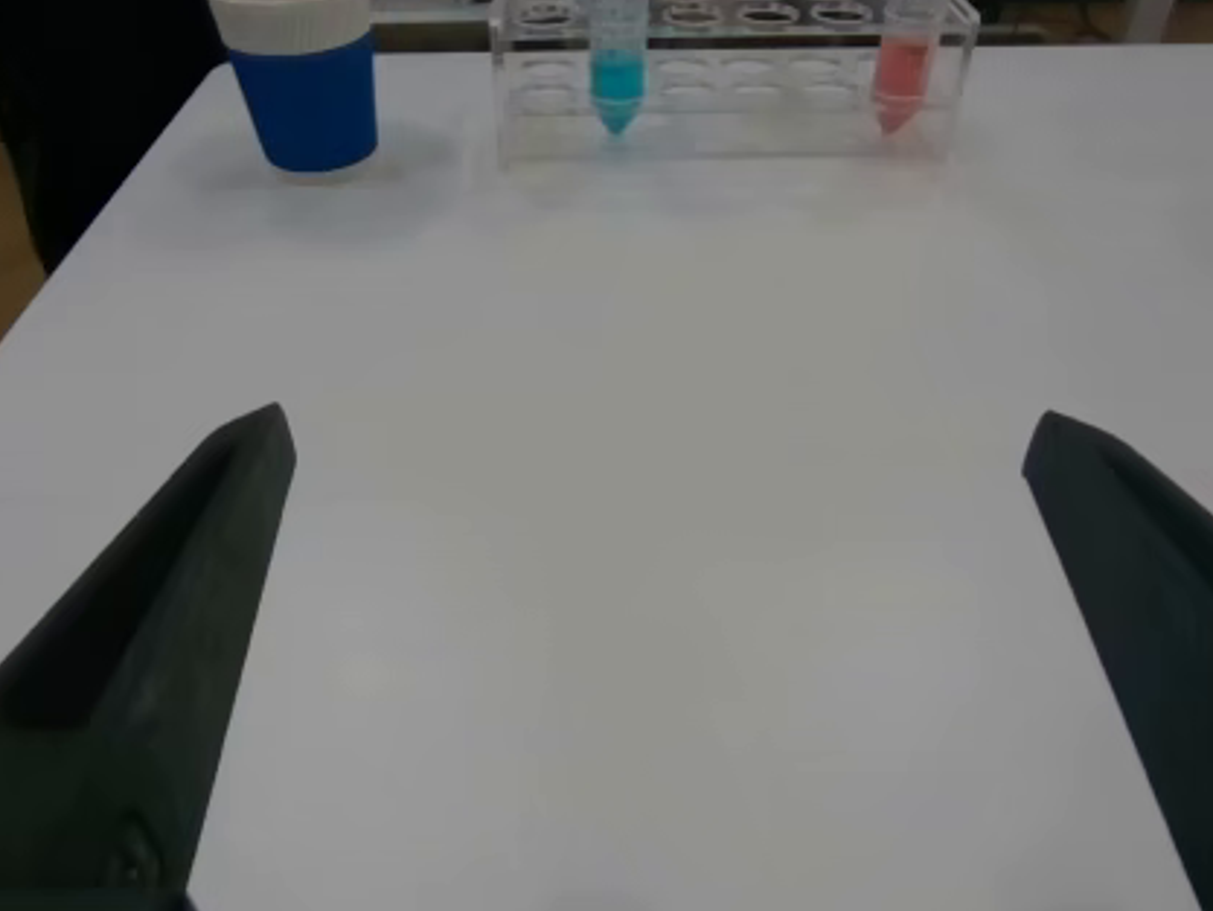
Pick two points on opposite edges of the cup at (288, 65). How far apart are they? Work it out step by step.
Actual size ≈ 6.3 cm
Edges: (234, 68), (370, 62)
Size in pixels = √((370 − 234)² + (68 − 62)²) = 136 px
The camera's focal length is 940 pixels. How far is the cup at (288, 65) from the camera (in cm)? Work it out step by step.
Distance = focal length × actual size / size in pixels = 940 × 6.3 / 136 = 43.5 cm
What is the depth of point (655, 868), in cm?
22.8
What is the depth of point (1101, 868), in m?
0.226
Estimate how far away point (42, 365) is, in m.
0.374
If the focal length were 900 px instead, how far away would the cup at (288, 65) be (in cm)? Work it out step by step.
Distance = focal length × actual size / size in pixels = 900 × 6.3 / 136 = 41.7 cm
